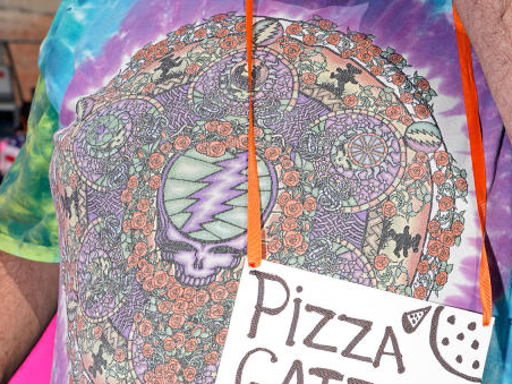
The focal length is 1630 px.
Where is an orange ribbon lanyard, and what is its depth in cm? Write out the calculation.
Position in the image: (475, 158)
Opposite edges: (454, 6), (488, 323)
Apparent span = sqrt((488 - 454)**2 + (323 - 6)**2) = 319 px
Actual span ~ 24.0 cm
Depth = focal length * actual span / apparent span = 1630 * 24.0 / 319 = 122.6 cm
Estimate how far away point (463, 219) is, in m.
1.225
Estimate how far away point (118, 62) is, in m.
1.327
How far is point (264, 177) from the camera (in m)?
1.223
